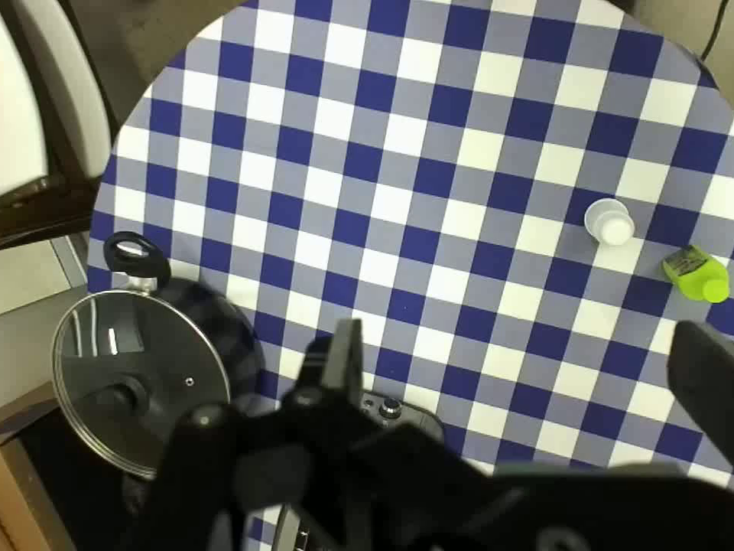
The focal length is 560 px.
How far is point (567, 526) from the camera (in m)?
0.079
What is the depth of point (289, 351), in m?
0.750
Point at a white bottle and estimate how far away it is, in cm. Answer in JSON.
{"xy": [609, 224], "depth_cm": 55.3}
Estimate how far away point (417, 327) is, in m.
0.701
